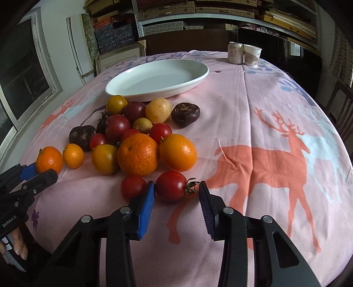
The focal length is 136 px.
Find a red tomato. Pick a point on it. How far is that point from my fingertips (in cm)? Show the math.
Where the fingertips would meet: at (178, 187), depth ≈ 12.9 cm
Red tomato: at (171, 186), depth ≈ 11.2 cm
Forward = object depth - fingertip depth = 11.2 - 12.9 = -1.7 cm
Right of the fingertips ≈ -0.7 cm
Down from the fingertips ≈ -0.6 cm
Distance = sqrt(forward^2 + right^2 + down^2) = sqrt((-1.7)^2 + (-0.7)^2 + (-0.6)^2) = 1.9 cm
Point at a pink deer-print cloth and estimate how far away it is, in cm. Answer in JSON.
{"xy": [264, 154], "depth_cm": 14.6}
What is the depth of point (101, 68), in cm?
116.4
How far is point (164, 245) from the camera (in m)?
0.092
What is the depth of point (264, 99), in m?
0.225
